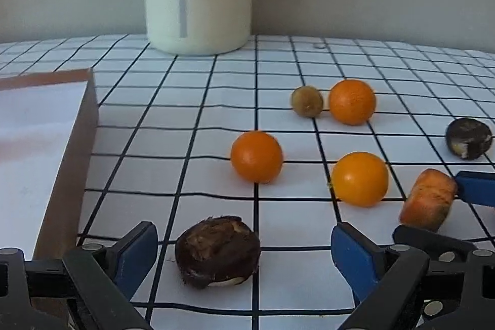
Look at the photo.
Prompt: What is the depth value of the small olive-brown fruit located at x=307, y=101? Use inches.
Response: About 12.0 in from the camera.

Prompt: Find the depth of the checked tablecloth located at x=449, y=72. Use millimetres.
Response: About 432 mm from the camera.

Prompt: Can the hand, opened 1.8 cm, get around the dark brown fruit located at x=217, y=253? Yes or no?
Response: No.

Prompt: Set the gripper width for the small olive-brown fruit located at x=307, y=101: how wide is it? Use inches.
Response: Looks like 1.1 in.

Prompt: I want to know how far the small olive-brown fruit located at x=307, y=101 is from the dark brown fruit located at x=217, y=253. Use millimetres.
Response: About 175 mm apart.

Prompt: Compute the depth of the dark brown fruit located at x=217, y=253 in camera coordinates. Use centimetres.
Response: Roughly 16.2 cm from the viewpoint.

